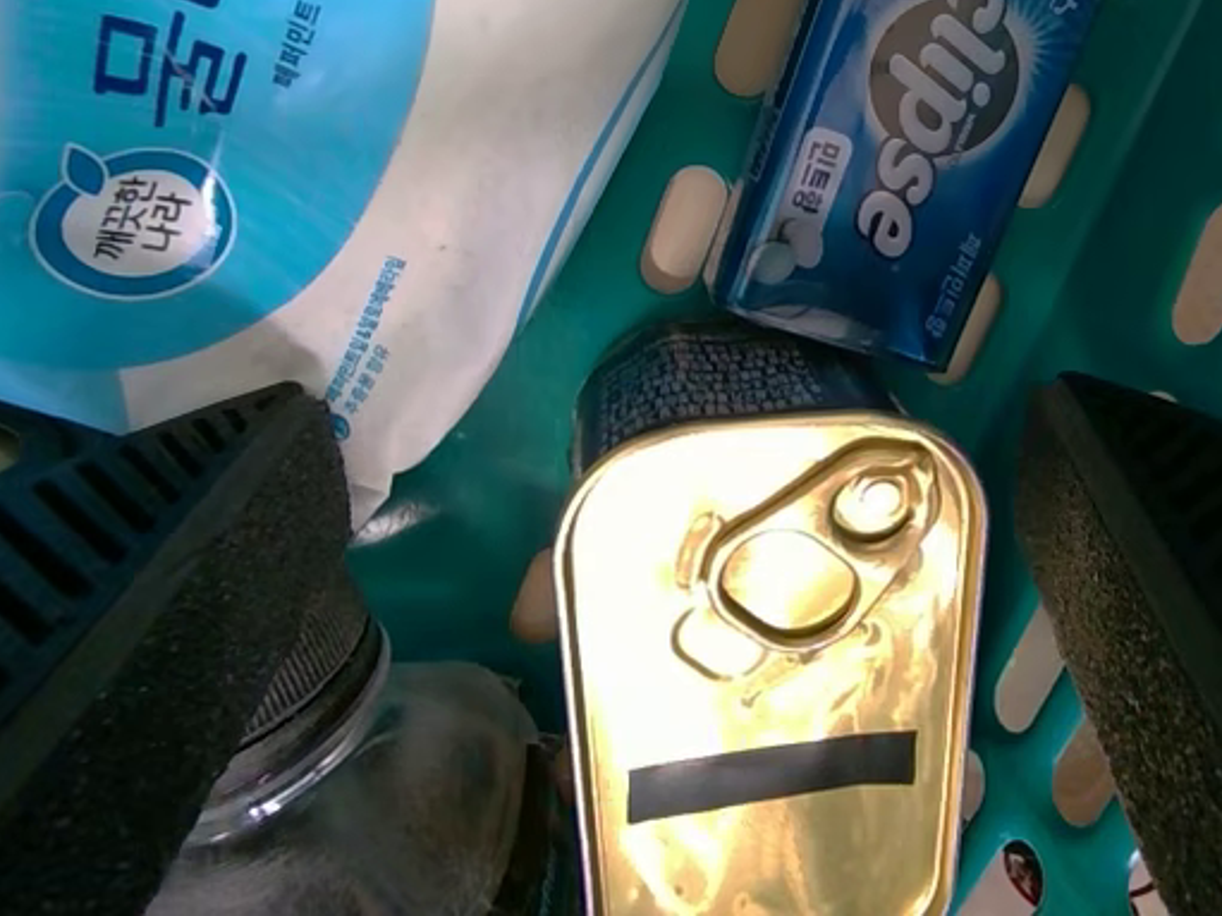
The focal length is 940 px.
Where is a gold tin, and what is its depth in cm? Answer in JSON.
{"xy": [771, 713], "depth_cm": 13.1}
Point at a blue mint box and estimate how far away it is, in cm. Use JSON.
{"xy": [938, 68], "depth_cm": 12.9}
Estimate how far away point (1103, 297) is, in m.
0.156
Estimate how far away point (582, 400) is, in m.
0.154
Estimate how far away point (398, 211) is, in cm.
10.7
